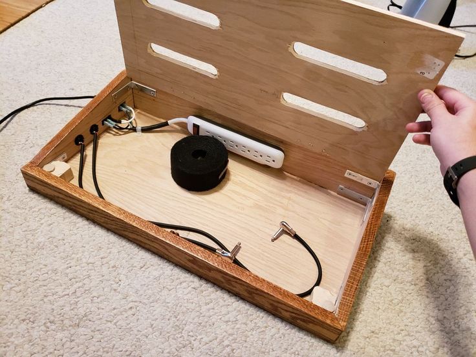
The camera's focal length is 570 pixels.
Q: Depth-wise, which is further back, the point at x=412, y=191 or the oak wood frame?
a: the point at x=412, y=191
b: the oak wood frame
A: a
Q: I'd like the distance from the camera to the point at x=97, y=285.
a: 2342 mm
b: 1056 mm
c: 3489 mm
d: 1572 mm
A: b
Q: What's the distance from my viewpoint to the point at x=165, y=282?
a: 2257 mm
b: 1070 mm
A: b
